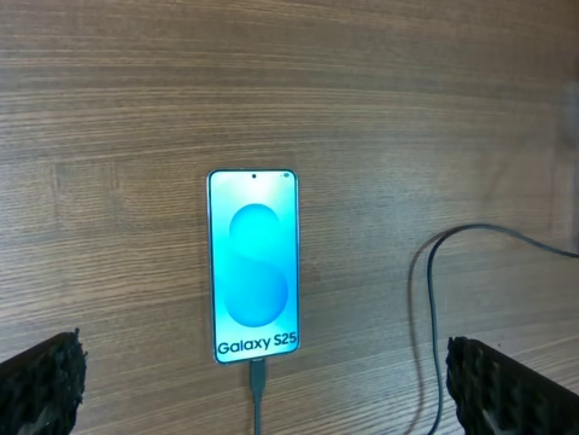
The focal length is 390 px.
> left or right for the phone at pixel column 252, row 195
left
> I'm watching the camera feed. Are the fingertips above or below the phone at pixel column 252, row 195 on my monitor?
below
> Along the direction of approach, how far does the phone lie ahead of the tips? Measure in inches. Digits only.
8.0
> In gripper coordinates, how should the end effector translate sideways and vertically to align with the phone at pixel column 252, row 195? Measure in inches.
left by 0.6, down by 1.6
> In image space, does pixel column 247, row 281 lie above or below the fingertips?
above
